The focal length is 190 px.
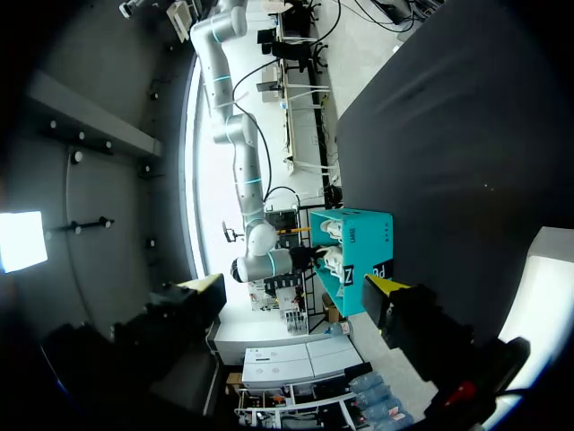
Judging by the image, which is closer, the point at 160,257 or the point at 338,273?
the point at 338,273

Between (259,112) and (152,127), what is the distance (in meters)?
2.110

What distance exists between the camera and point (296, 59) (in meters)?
2.234

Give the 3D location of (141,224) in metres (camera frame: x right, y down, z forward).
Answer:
(-2.585, 0.238, 2.491)

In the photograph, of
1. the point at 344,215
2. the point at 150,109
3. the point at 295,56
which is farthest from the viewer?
the point at 150,109

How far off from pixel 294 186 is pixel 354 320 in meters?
2.485

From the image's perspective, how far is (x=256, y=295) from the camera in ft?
11.250

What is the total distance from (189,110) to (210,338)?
4328 millimetres

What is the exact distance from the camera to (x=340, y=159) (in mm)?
823

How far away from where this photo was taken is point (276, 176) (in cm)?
324.2

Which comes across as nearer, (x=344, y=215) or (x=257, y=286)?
(x=344, y=215)

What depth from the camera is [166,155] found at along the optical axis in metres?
2.742

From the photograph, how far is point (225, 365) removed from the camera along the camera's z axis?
280.1 centimetres

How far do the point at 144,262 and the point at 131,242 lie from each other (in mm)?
465

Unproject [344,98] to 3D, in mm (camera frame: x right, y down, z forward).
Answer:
(701, -1480, 2096)

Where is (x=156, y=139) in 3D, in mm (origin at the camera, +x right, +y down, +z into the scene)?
(-2272, -1203, 2417)

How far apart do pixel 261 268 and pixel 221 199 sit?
112.25 inches

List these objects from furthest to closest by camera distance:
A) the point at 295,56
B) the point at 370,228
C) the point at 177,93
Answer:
1. the point at 177,93
2. the point at 295,56
3. the point at 370,228

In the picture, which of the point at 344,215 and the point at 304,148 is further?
the point at 304,148

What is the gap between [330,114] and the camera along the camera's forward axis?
2.751 m

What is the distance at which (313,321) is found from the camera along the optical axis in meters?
3.281

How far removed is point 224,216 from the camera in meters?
3.243

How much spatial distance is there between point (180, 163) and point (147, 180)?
2.637 feet
